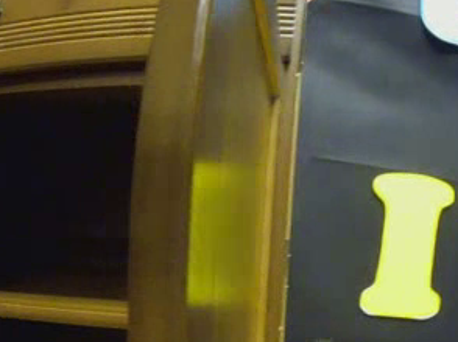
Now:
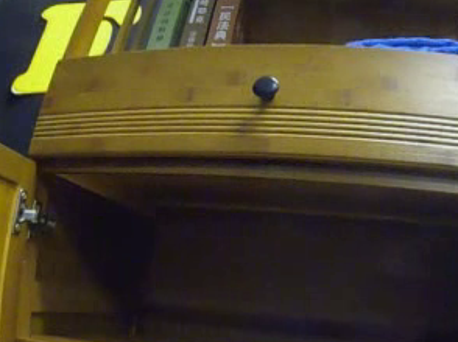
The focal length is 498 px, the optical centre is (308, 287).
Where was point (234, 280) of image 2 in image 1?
[35, 210]
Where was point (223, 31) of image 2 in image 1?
out of view
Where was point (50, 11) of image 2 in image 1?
out of view
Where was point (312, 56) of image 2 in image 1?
out of view
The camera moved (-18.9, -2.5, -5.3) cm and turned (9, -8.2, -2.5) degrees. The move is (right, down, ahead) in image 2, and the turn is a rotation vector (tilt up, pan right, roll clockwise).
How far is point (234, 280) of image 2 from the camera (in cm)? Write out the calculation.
In image 1: (35, 210)
Lens distortion: too large to triangulate
Depth by eye ≈ 78.0 cm
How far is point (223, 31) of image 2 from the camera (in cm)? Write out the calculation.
In image 1: out of view, so can't triangulate
Depth by eye ≈ 73.8 cm
